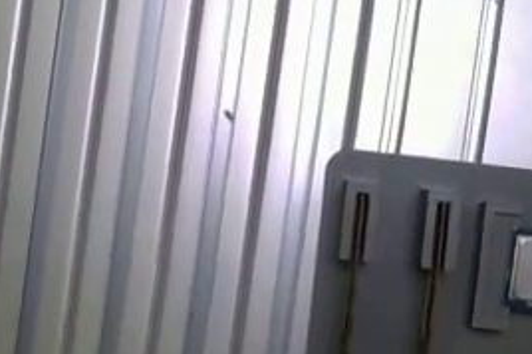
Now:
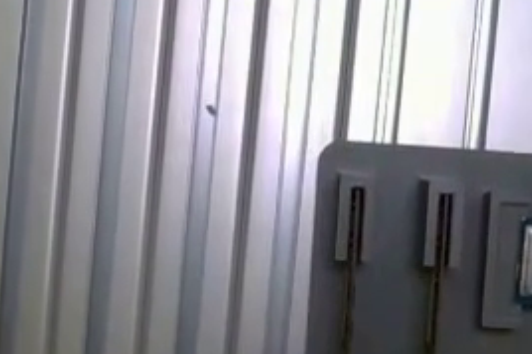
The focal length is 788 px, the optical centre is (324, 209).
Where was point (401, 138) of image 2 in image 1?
[405, 149]
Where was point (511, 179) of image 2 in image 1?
[505, 192]
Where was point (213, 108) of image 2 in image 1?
[230, 114]
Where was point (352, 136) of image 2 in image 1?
[359, 145]
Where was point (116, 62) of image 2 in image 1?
[143, 67]
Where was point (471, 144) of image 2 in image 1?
[469, 157]
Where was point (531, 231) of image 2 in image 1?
[521, 240]
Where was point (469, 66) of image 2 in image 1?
[470, 85]
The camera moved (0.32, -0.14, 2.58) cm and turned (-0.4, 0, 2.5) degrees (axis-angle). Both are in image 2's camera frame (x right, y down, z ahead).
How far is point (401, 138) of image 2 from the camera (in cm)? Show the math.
In image 1: (405, 149)
Lens distortion: small
Corrected for the turn = (405, 149) rotated by (0.4, 0, -2.5) degrees = (402, 140)
Disparity in y = 140 - 138 = 2 px, too small to triangulate
Estimated depth ~ 34.2 cm
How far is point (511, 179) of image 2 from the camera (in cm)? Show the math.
In image 1: (505, 192)
Lens distortion: small
Corrected for the turn = (505, 192) rotated by (0.4, 0, -2.5) degrees = (504, 179)
Disparity in x = 504 - 511 = -7 px, too small to triangulate
Estimated depth ~ 33.7 cm
